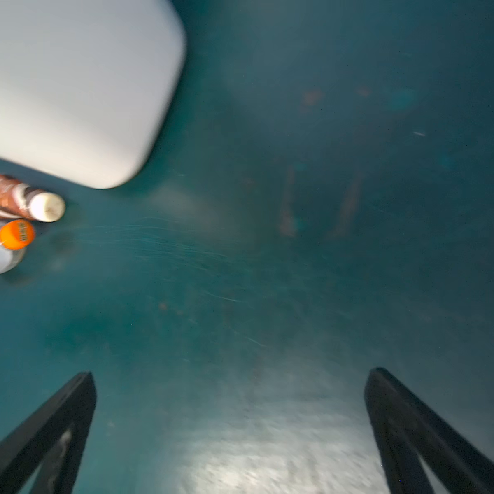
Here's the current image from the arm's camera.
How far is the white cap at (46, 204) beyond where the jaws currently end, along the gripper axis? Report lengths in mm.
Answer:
Roughly 243 mm ahead of the tips.
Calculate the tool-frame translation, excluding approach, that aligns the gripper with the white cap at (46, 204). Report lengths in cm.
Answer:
It's 20.4 cm left and 3.7 cm down in the gripper's frame.
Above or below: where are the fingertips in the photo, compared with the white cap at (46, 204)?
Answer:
In the photo, the fingertips are below the white cap at (46, 204).
